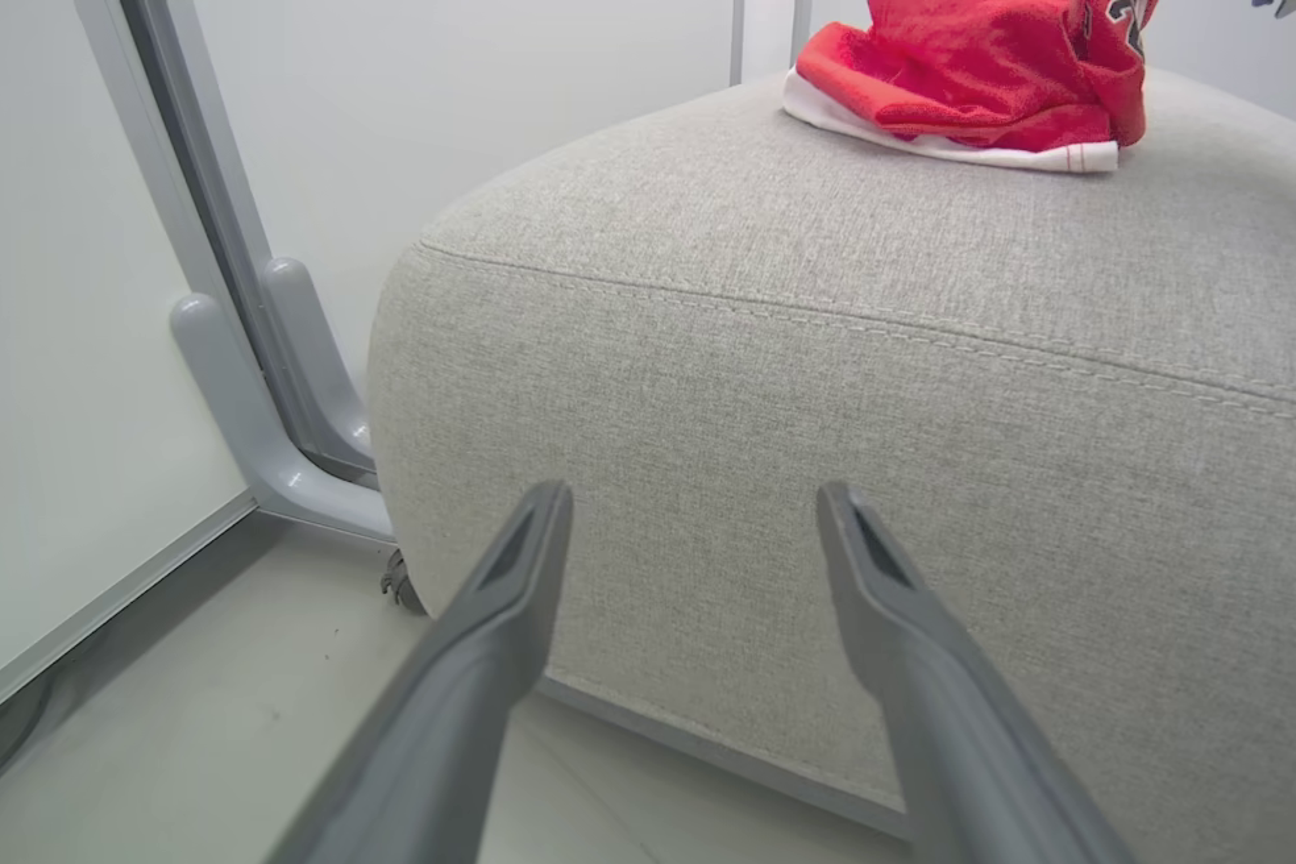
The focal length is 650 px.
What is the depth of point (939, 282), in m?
0.214
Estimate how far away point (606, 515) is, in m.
0.264
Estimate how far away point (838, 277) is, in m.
0.223
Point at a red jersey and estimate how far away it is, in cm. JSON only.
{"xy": [977, 78], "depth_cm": 26.1}
